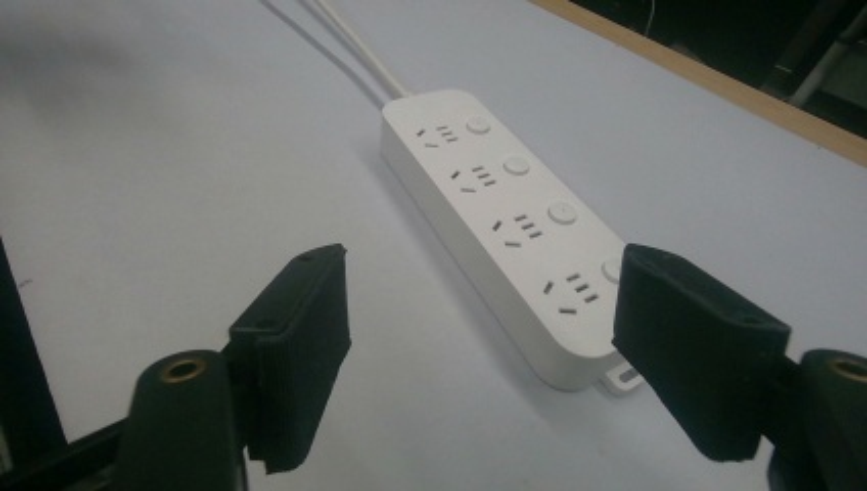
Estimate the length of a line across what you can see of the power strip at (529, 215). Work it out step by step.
Actual span ~ 7.4 cm
Edge pixels: (460, 266), (568, 188)
Apparent span = sqrt((568 - 460)**2 + (266 - 188)**2) = 133 px
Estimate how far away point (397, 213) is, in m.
0.266
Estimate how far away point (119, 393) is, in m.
0.181
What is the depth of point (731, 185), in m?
0.320
